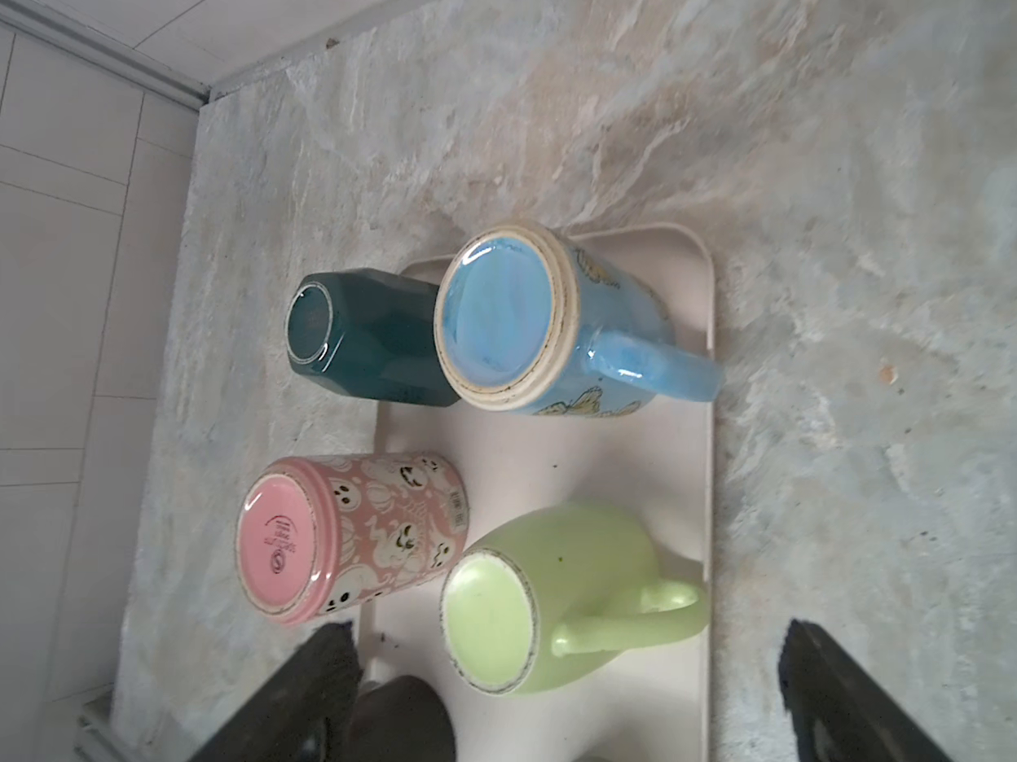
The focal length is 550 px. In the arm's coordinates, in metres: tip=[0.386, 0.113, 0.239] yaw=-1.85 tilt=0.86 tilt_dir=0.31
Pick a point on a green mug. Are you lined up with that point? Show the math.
Green mug: pixel (548, 595)
Spot straight below the gripper: (797, 531)
Error right in the image ≈ -0.089 m
Error up in the image ≈ -0.021 m
Image right, in the arm's axes = (cos(yaw), sin(yaw)) = (cos(-1.85), sin(-1.85)) = (-0.276, -0.961)
Image up, in the arm's axes = (-sin(yaw), cos(yaw)) = (0.961, -0.276)
Move = error right × image right + error up × image up = -0.089 × (-0.276, -0.961) + (-0.021) × (0.961, -0.276) = (0.004, 0.091) m
New position = tip + move = (0.386, 0.113) + (0.004, 0.091) = (0.390, 0.204) m
Length of the move = √(0.004² + 0.091²) = 0.091 m
Lined up (within 0.02 m)? 0.091 ≥ 0.02, so no
